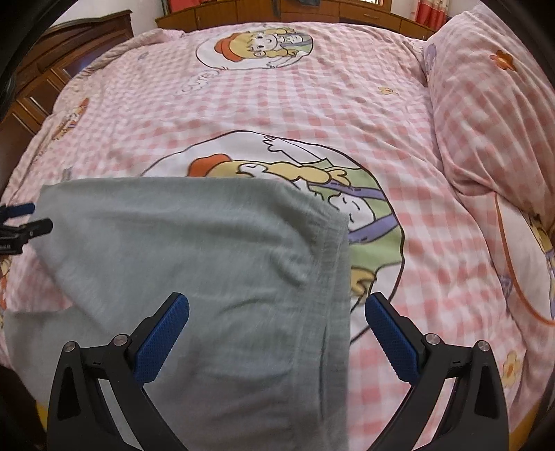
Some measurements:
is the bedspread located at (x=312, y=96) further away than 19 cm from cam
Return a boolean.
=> True
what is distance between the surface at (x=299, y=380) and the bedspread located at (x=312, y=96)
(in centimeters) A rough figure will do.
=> A straight line from the surface at (x=299, y=380) to the bedspread located at (x=312, y=96) would be 41 cm long.
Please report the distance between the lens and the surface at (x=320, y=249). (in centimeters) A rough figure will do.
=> Along the camera's viewing axis, the surface at (x=320, y=249) is 19 cm out.
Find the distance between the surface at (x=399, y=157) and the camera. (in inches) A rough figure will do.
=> The surface at (x=399, y=157) has a depth from the camera of 9 in.
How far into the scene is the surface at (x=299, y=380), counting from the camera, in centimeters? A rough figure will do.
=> The surface at (x=299, y=380) appears at a camera distance of 13 cm.
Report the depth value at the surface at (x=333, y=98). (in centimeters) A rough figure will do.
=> In this image, the depth of the surface at (x=333, y=98) is roughly 33 cm.
